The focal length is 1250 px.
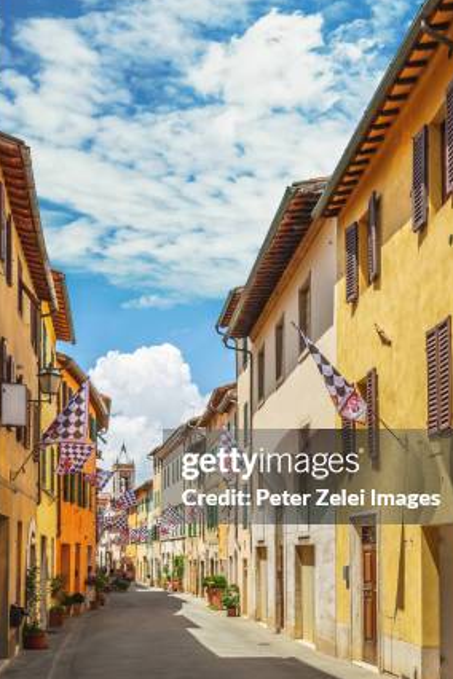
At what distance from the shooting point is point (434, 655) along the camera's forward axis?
16.8m

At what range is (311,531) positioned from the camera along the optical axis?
25.8 metres

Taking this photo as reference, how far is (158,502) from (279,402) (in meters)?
49.9

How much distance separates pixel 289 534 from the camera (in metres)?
28.8

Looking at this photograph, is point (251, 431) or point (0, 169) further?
point (251, 431)

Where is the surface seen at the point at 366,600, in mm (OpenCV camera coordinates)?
(2333, 4357, 20995)

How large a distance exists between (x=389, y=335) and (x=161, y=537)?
58623mm

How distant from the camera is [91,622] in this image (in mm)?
35832

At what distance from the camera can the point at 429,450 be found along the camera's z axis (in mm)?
16604

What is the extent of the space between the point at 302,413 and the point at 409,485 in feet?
30.1

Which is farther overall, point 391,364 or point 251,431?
point 251,431

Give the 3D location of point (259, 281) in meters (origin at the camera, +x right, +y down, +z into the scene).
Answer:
(0.79, -1.40, 30.08)

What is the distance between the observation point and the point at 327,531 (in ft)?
78.6

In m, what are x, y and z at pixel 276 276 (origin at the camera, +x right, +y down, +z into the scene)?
(1.20, -1.50, 29.78)

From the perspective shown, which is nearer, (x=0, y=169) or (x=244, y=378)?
(x=0, y=169)

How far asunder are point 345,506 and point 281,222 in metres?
6.32

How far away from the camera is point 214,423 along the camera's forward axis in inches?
2094

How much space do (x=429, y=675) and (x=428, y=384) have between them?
3.92 metres

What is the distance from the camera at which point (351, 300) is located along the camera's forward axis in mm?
21582

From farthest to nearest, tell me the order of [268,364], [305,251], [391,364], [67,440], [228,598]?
[228,598] → [268,364] → [305,251] → [67,440] → [391,364]

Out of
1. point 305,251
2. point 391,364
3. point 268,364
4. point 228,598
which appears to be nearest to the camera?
point 391,364

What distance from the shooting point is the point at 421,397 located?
16.9m

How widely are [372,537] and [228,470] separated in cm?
1293
